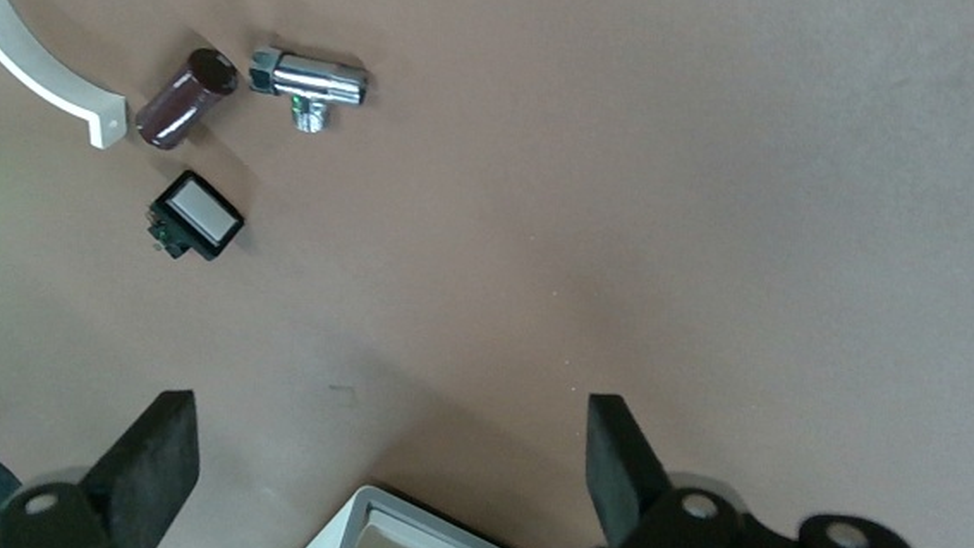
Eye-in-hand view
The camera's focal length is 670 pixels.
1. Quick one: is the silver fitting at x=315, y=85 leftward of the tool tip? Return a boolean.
true
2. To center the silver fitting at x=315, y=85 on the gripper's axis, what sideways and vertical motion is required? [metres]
left: 0.049 metres and up: 0.094 metres
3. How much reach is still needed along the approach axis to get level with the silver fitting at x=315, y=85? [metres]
~0.180 metres
